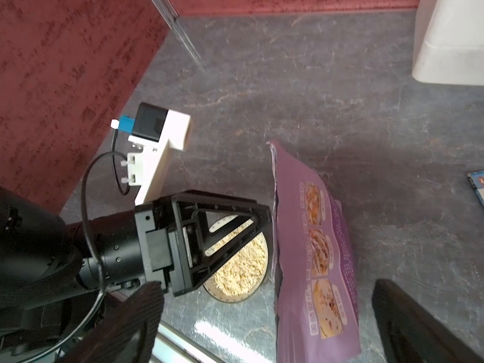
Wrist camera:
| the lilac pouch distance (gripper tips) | 114 millimeters |
